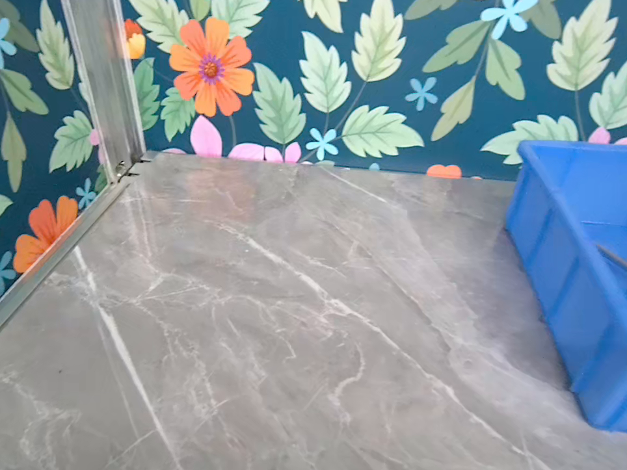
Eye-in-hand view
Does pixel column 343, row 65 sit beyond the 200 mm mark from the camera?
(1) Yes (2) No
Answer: (1) Yes
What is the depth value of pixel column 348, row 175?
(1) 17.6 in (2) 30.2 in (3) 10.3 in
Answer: (1) 17.6 in
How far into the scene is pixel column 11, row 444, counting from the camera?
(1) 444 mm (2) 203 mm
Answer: (2) 203 mm
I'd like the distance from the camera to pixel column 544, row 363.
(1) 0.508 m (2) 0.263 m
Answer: (2) 0.263 m
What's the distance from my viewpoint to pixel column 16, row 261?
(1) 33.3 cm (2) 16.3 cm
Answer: (1) 33.3 cm
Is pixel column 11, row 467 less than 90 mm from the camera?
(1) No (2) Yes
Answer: (1) No
